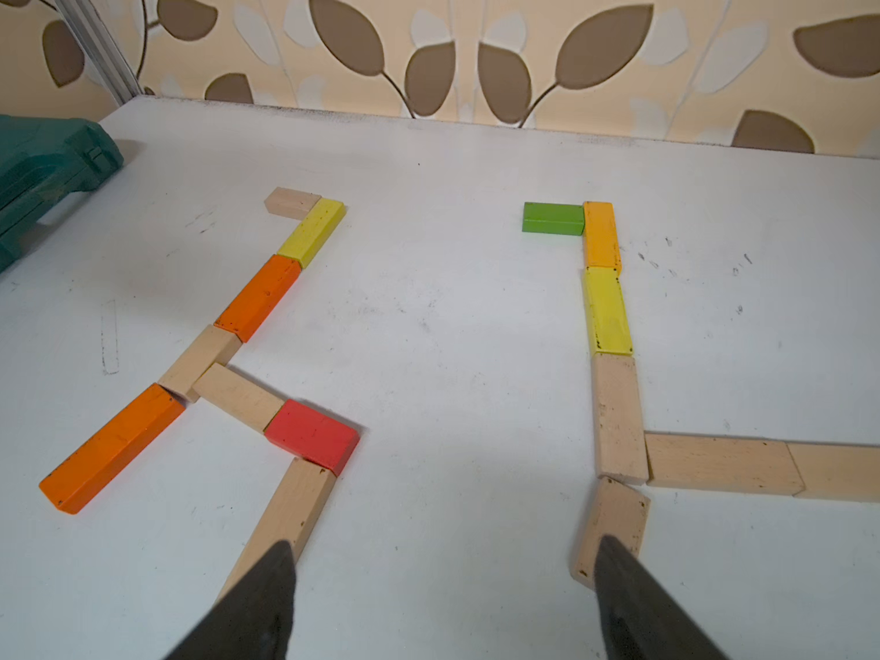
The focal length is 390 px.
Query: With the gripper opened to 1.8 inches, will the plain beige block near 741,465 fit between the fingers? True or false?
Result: true
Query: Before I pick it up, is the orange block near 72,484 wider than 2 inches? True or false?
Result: false
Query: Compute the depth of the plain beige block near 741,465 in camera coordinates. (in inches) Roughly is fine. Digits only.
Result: 10
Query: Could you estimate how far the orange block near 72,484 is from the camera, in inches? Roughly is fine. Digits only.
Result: 11
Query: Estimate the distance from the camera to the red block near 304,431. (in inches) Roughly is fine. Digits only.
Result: 11
